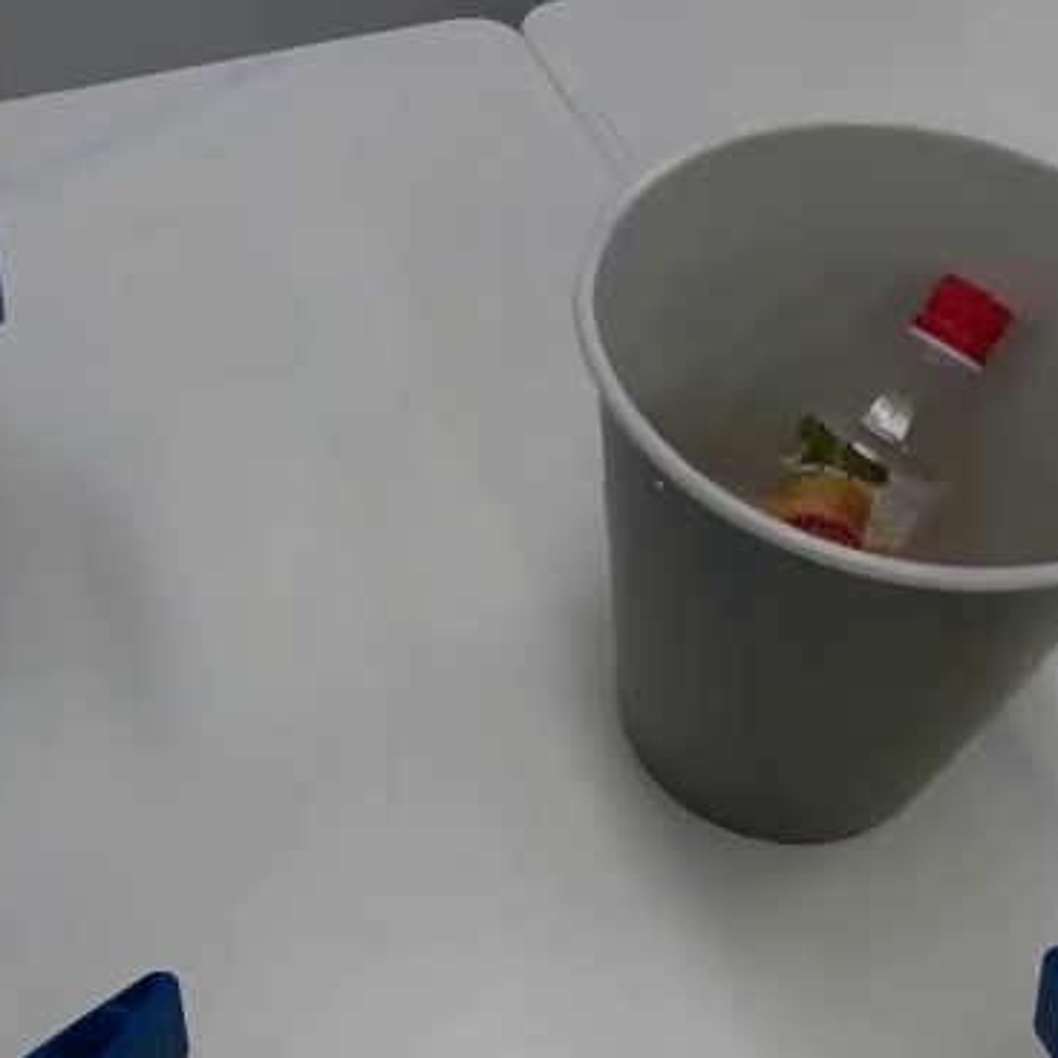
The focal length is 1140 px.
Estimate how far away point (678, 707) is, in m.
0.427
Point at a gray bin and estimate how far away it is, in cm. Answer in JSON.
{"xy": [704, 315], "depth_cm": 43.5}
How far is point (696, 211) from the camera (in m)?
0.398
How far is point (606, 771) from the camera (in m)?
0.505
